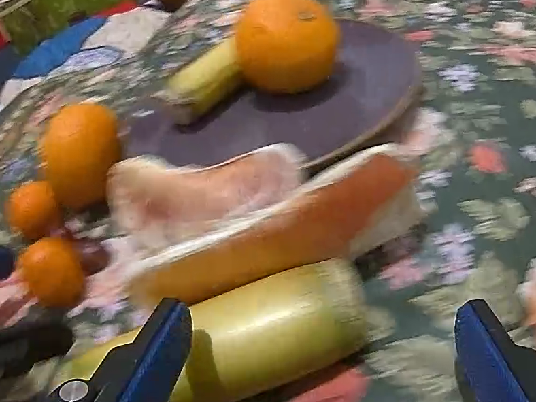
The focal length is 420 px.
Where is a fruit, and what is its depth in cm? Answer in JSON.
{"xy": [78, 147], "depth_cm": 20.5}
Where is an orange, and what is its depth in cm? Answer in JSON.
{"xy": [286, 37], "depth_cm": 23.0}
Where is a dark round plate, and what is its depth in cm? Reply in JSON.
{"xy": [373, 86], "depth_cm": 24.9}
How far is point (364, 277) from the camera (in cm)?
16.3
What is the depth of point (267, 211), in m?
0.14
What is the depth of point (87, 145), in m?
0.21
